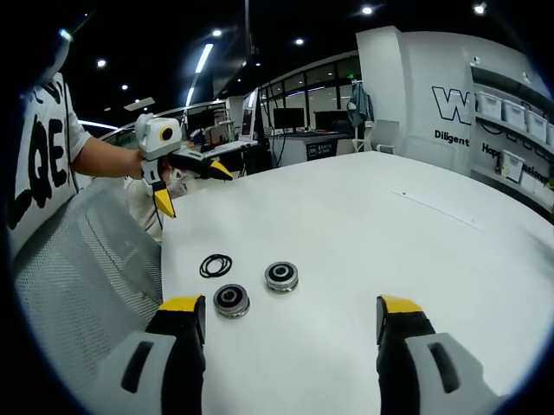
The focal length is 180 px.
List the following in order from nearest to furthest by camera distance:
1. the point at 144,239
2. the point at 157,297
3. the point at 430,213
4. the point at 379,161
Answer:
the point at 157,297 → the point at 144,239 → the point at 430,213 → the point at 379,161

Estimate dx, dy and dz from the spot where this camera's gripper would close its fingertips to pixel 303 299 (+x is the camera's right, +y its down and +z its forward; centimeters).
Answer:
(1.7, 4.1, 7.4)

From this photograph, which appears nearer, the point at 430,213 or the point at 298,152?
the point at 430,213

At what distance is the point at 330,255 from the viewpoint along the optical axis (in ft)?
0.871

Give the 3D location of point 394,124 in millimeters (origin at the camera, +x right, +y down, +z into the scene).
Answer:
(1395, -1142, 1858)

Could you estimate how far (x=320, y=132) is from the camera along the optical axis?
246.5 cm

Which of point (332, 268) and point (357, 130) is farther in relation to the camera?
point (357, 130)

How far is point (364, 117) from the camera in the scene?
2083mm

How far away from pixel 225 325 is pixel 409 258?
0.273 metres

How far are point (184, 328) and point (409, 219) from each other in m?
0.412

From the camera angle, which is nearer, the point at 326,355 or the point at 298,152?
the point at 326,355

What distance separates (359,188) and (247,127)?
23.54 inches

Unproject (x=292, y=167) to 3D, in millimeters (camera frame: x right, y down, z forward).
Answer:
(27, -189, 747)

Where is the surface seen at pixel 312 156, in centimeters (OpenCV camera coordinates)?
(34.0, -71.0, 220.4)

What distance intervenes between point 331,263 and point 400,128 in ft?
7.971

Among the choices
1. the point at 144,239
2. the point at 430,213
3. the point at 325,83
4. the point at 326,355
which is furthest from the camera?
the point at 325,83

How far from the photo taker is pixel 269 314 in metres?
0.185

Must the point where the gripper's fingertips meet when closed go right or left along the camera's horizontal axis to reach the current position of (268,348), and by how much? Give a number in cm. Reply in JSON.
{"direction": "left", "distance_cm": 2.1}

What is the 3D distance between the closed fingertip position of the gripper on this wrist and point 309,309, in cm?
8.1

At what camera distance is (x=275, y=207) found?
423mm

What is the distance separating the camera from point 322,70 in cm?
299.9

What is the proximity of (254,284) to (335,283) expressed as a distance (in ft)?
0.348

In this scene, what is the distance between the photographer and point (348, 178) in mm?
576

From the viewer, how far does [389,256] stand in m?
0.244

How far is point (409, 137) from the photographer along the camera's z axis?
3.407ft

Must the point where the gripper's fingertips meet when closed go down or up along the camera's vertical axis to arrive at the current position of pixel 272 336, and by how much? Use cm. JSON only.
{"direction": "down", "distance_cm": 6.7}

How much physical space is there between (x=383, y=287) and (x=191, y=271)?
0.277m
